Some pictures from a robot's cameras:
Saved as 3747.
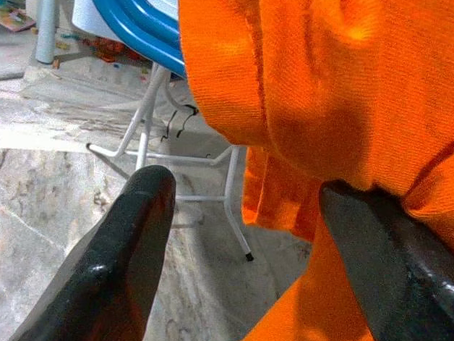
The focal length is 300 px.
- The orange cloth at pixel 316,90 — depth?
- About 2.5 inches.
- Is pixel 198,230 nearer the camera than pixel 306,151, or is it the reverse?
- Pixel 306,151.
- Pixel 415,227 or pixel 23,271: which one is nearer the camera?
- Pixel 415,227.
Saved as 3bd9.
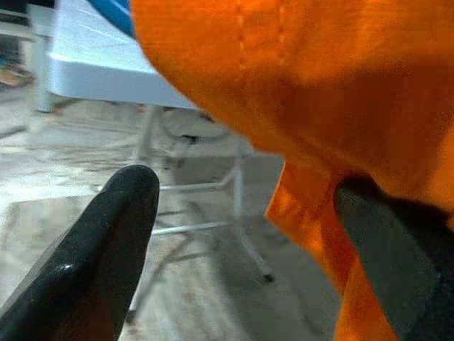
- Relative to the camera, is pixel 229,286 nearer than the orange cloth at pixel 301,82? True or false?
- False.
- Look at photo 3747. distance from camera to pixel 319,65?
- About 2.4 inches.
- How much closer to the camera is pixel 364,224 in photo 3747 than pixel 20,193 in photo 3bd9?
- 37.1 inches.
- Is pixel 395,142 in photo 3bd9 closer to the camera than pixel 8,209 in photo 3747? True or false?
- True.
